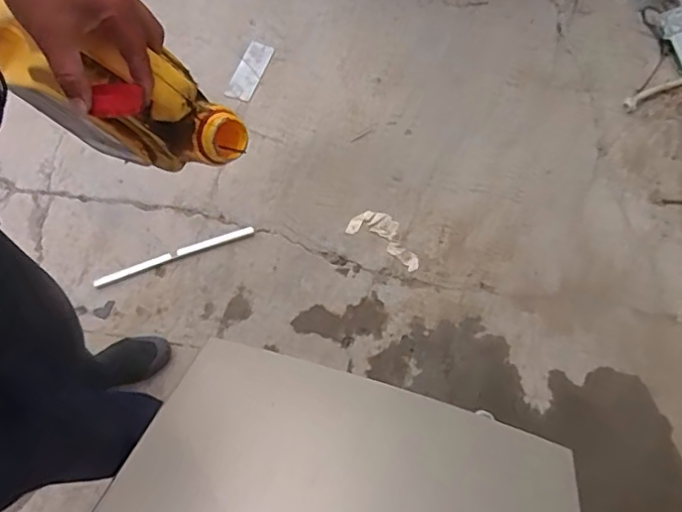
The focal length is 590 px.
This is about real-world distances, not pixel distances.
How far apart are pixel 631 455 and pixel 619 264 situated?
45.3cm

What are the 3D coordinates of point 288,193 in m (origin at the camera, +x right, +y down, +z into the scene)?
(-0.138, -0.164, 1.529)

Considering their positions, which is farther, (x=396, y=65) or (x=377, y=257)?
(x=396, y=65)

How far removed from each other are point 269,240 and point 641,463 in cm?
98.8

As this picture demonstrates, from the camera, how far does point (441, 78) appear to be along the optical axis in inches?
67.15

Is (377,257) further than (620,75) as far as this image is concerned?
No

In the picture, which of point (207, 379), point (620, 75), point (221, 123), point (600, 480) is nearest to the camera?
point (221, 123)

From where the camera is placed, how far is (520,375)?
136.4 cm

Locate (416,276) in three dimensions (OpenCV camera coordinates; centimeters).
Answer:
(18.4, 5.1, 144.8)

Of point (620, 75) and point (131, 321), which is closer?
point (131, 321)

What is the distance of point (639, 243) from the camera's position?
1.514m

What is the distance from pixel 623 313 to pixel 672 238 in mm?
258

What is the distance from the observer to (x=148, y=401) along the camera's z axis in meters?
1.142

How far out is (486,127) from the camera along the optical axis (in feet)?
5.317

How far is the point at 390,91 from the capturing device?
1.669 metres

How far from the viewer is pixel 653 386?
138.7cm

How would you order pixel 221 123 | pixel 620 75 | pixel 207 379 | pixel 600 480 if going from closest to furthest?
1. pixel 221 123
2. pixel 207 379
3. pixel 600 480
4. pixel 620 75

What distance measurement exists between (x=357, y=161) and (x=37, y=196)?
0.841m

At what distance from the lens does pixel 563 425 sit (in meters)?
1.340

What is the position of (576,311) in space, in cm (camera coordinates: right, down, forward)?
(56.2, 13.4, 142.7)

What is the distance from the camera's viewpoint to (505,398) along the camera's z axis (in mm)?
1342

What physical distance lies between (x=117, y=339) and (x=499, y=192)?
1.020m

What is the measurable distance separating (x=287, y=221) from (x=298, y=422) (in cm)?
70.3
